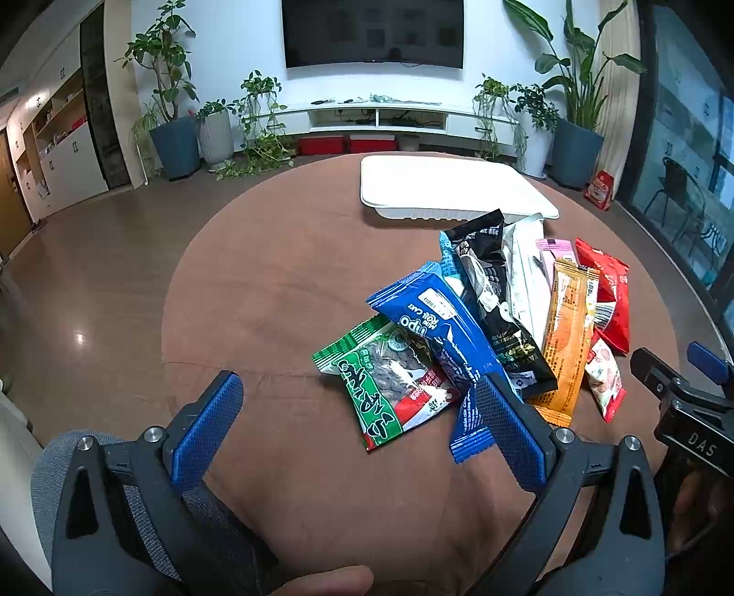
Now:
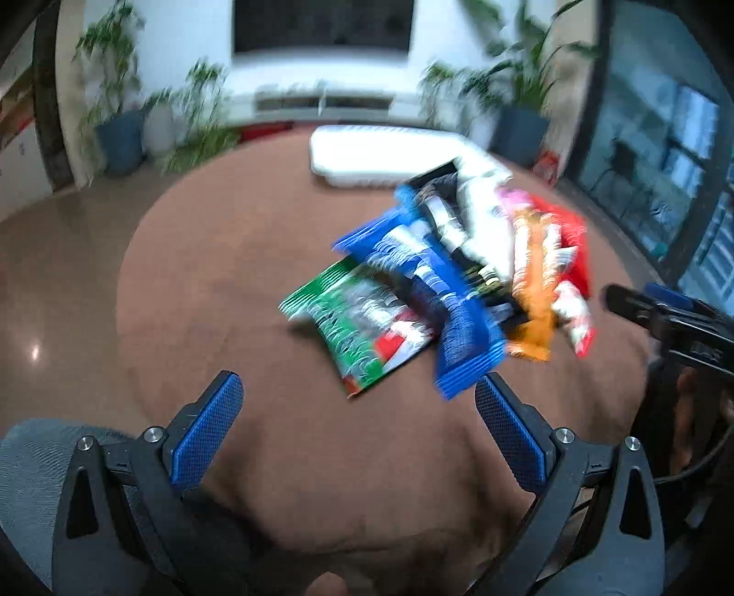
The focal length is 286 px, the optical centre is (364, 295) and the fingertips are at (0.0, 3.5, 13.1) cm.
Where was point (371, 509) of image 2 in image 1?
[367, 551]
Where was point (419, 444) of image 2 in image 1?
[424, 498]
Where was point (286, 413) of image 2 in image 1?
[308, 459]
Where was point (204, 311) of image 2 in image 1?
[242, 349]
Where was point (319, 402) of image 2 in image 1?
[338, 452]
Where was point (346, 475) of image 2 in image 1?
[351, 519]
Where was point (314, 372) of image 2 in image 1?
[338, 424]
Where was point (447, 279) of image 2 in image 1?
[476, 344]
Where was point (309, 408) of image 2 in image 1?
[328, 457]
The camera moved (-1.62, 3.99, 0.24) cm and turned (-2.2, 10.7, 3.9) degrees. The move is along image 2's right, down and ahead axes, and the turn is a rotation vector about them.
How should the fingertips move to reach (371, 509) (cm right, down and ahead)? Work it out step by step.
Match in image 1: (367, 551)
Lens distortion: too large to triangulate
Estimated depth ≈ 14.0 cm
Right of the camera ≈ 0.4 cm
Down from the camera ≈ 13.2 cm
From the fingertips = (right, down, depth) − fingertips = (0.4, 13.2, 14.0) − (0.0, 3.5, 13.1) = (0.4, 9.7, 0.9) cm
Between the fingers? no
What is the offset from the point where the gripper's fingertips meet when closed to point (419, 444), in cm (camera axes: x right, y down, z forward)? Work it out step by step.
Match in image 1: (424, 498)
Lens distortion: too large to triangulate
Estimated depth ≈ 17.2 cm
Right of the camera ≈ 3.8 cm
Down from the camera ≈ 10.1 cm
From the fingertips = (right, down, depth) − fingertips = (3.8, 10.1, 17.2) − (0.0, 3.5, 13.1) = (3.8, 6.6, 4.1) cm
Between the fingers? no
